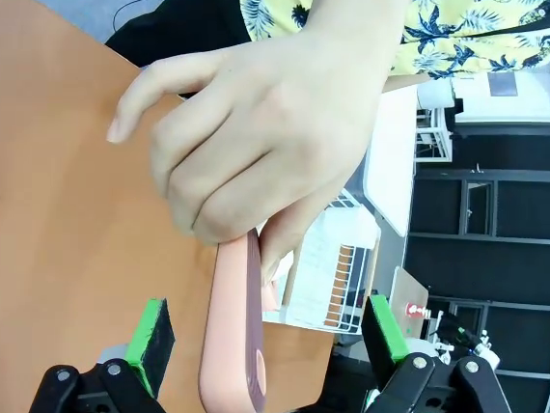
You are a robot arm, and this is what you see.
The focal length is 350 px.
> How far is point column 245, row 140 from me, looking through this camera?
16.1 centimetres
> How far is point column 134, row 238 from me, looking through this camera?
48.8 centimetres
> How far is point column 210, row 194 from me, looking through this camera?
17.1 centimetres
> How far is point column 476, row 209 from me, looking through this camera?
435.4 centimetres
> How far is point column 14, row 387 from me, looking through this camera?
31.6 centimetres
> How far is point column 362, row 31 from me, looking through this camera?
17.9 centimetres
